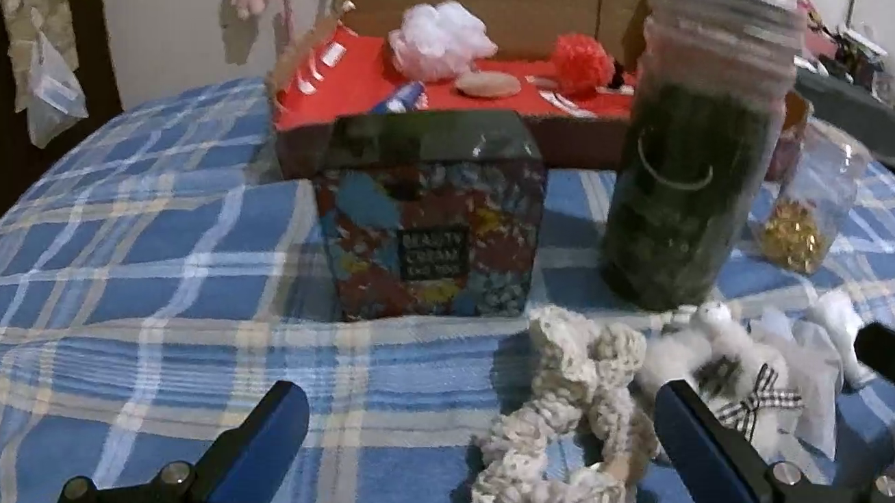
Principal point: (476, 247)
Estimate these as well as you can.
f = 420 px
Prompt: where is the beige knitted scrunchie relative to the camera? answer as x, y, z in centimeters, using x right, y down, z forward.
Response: (2.6, 5.3, 11.8)

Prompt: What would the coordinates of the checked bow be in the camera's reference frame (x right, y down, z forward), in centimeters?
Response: (8.5, 4.5, 10.6)

